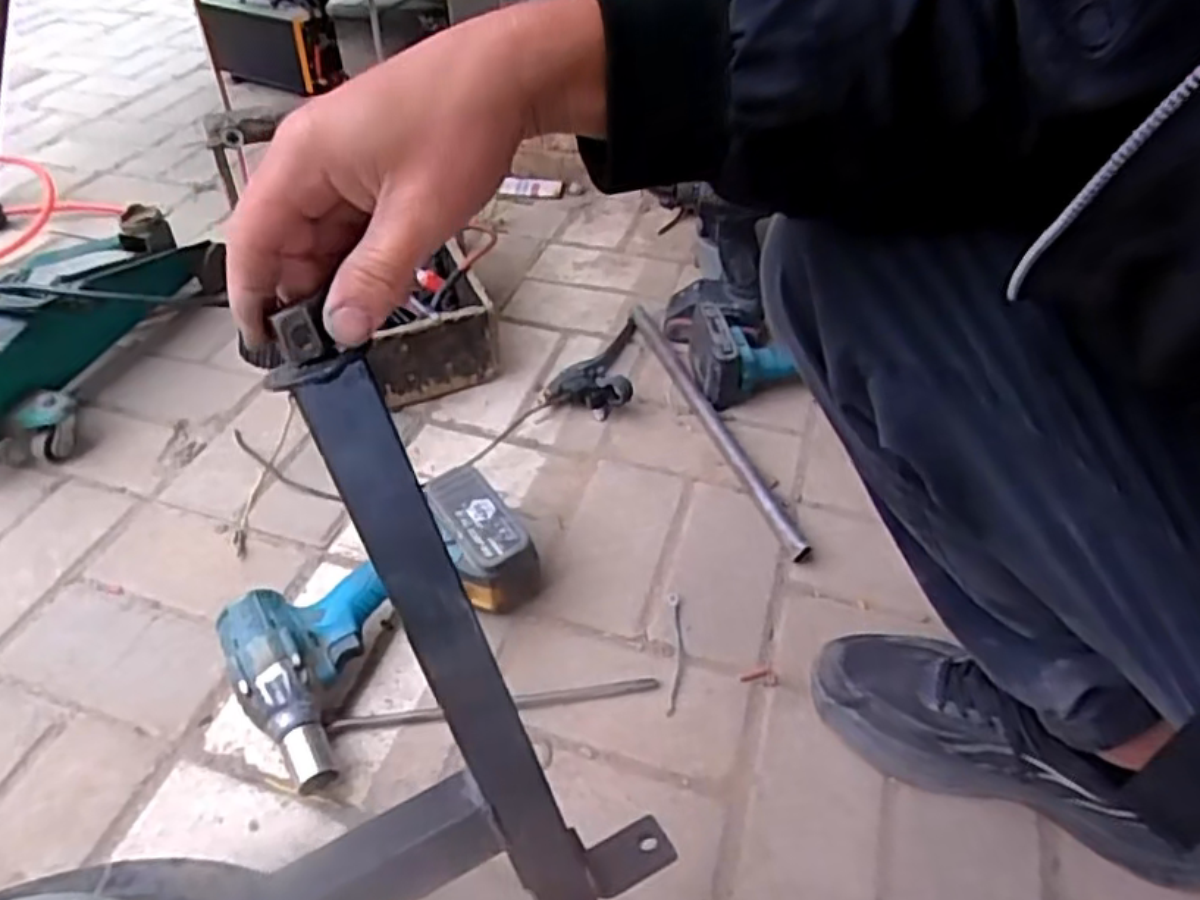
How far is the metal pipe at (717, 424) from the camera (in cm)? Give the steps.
Opposite edges: (635, 308), (806, 558)
Actual size across the view ≈ 31.4 cm
Size in the image = √((806 − 635)² + (558 − 308)²) = 303 px
Focal length ≈ 830 px
Distance from the camera = focal length × actual size ÷ size in the image = 830 × 31.4 ÷ 303 = 86.0 cm
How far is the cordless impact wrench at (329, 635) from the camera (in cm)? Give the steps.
Opposite edges: (246, 715), (522, 523)
Actual size across the view ≈ 25.9 cm
Size in the image = √((522 − 246)² + (715 − 523)²) = 336 px
Distance from the camera = focal length × actual size ÷ size in the image = 830 × 25.9 ÷ 336 = 64.0 cm
